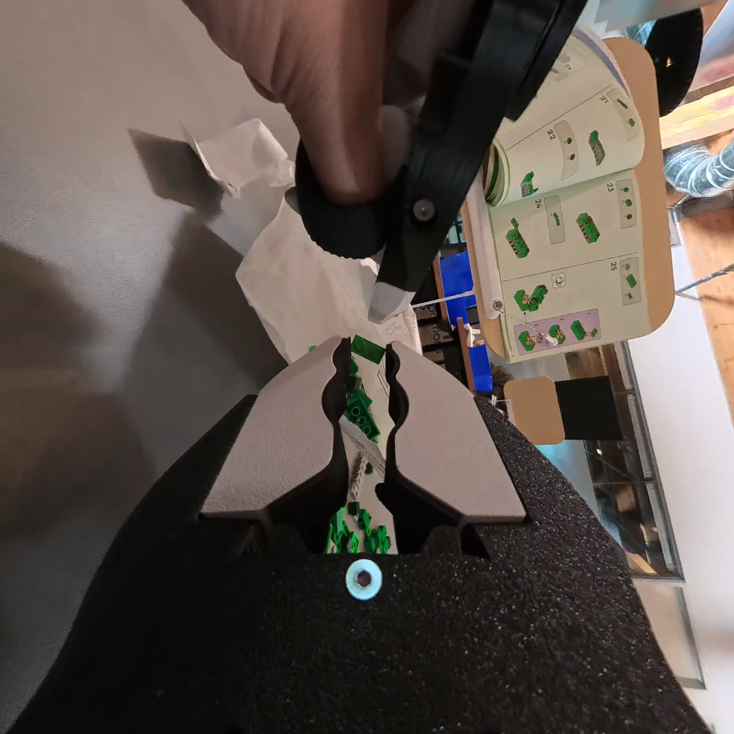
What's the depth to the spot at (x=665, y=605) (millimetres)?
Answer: 3057 millimetres
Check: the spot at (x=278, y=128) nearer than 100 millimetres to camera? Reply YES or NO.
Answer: NO
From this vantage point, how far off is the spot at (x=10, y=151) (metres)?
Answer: 0.098 metres
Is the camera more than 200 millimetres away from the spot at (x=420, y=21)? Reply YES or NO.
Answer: NO
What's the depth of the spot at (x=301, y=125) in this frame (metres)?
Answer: 0.075 metres
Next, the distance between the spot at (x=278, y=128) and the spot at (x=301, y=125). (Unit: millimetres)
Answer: 256 millimetres
